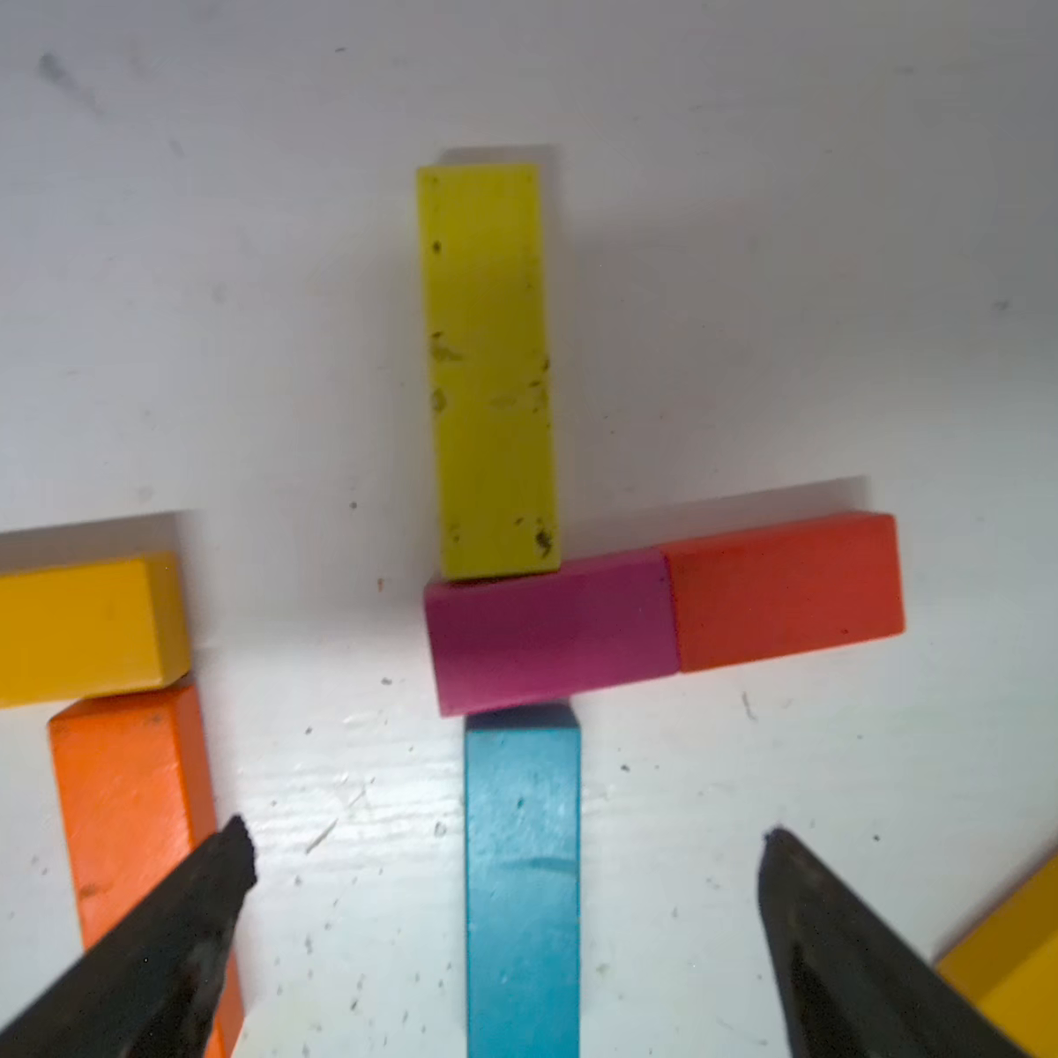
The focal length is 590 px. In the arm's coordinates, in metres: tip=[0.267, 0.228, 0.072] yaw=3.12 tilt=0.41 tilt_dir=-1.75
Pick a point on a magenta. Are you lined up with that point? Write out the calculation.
Magenta: at (550, 638)
Spot straight below the gripper: (477, 737)
Error right in the image ≈ 0.018 m
Error up in the image ≈ 0.022 m
Image right, in the arm's axes = (cos(yaw), sin(yaw)) = (cos(3.12), sin(3.12)) = (-1.000, 0.022)
Image up, in the arm's axes = (-sin(yaw), cos(yaw)) = (-0.022, -1.000)
Move = error right × image right + error up × image up = 0.018 × (-1.000, 0.022) + 0.022 × (-0.022, -1.000) = (-0.018, -0.022) m
Target = tip + move = (0.267, 0.228) + (-0.018, -0.022) = (0.249, 0.206) m
Distance to move = √((-0.018)² + (-0.022)²) = 0.028 m
Lined up (within 0.02 m)? 0.028 ≥ 0.02, so no
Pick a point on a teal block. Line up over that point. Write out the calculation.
Teal block: at (523, 960)
Spot straight below the gripper: (477, 737)
Error right in the image ≈ 0.011 m
Error up in the image ≈ -0.054 m
Image right, in the arm's axes = (cos(yaw), sin(yaw)) = (cos(3.12), sin(3.12)) = (-1.000, 0.022)
Image up, in the arm's axes = (-sin(yaw), cos(yaw)) = (-0.022, -1.000)
Move = error right × image right + error up × image up = 0.011 × (-1.000, 0.022) + (-0.054) × (-0.022, -1.000) = (-0.010, 0.054) m
Target = tip + move = (0.267, 0.228) + (-0.010, 0.054) = (0.257, 0.282) m
Distance to move = √((-0.010)² + 0.054²) = 0.055 m
Lined up already (within 0.02 m)? 0.055 ≥ 0.02, so no
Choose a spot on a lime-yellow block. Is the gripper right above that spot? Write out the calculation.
Lime-yellow block: at (493, 368)
Spot straight below the gripper: (477, 737)
Error right in the image ≈ 0.003 m
Error up in the image ≈ 0.081 m
Image right, in the arm's axes = (cos(yaw), sin(yaw)) = (cos(3.12), sin(3.12)) = (-1.000, 0.022)
Image up, in the arm's axes = (-sin(yaw), cos(yaw)) = (-0.022, -1.000)
Move = error right × image right + error up × image up = 0.003 × (-1.000, 0.022) + 0.081 × (-0.022, -1.000) = (-0.005, -0.081) m
Target = tip + move = (0.267, 0.228) + (-0.005, -0.081) = (0.262, 0.147) m
Distance to move = √((-0.005)² + (-0.081)²) = 0.081 m
Lined up (within 0.02 m)? 0.081 ≥ 0.02, so no
